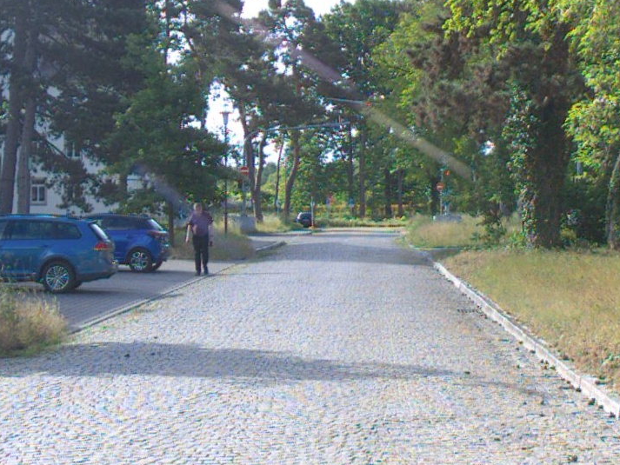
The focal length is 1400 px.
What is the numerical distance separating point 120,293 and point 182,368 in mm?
14898

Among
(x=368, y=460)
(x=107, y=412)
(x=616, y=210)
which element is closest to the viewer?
(x=368, y=460)

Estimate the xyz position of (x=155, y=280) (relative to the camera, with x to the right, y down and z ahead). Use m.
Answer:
(-3.69, 1.08, 33.70)

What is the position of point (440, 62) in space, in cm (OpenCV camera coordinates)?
(336, -417, 3592)

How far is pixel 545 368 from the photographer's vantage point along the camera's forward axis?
14.4m

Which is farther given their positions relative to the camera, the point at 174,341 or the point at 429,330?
the point at 429,330

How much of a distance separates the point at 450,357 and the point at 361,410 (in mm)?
4336

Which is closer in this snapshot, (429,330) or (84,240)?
(429,330)

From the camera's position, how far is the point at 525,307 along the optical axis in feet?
65.7

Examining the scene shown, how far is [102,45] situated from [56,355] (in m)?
44.1

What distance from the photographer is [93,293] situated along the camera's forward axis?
92.8 ft

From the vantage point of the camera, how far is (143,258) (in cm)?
3738

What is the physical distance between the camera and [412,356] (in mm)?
15091

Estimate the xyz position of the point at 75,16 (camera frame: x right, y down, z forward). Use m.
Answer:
(-9.19, -8.07, 55.06)

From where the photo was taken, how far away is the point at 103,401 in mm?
11597

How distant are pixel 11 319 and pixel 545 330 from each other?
6374mm

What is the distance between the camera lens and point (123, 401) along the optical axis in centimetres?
1146

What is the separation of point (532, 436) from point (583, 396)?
8.31 ft

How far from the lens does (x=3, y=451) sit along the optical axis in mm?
9166

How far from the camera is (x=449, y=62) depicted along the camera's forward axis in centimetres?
3638

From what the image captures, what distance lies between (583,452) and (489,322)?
1184 cm

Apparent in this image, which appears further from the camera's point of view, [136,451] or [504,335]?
[504,335]

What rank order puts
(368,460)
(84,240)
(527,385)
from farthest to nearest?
(84,240) > (527,385) > (368,460)
